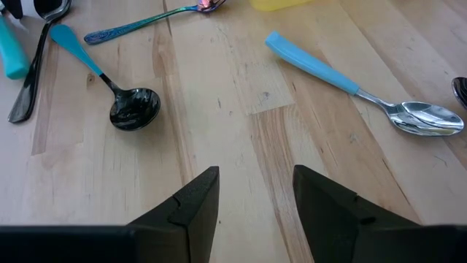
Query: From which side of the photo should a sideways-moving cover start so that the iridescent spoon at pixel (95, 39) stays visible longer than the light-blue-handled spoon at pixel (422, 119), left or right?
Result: Right.
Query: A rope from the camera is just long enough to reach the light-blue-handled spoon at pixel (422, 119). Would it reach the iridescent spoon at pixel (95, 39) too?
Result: No.
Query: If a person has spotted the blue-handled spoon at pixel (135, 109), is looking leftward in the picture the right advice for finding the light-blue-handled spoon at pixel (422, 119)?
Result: No.
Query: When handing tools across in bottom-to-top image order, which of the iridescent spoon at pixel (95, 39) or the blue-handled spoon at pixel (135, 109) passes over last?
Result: The iridescent spoon.
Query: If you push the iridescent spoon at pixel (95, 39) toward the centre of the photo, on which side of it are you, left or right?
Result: Left.
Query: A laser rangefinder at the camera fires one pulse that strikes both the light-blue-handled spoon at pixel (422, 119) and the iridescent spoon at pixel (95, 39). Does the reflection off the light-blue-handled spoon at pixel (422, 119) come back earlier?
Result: Yes.
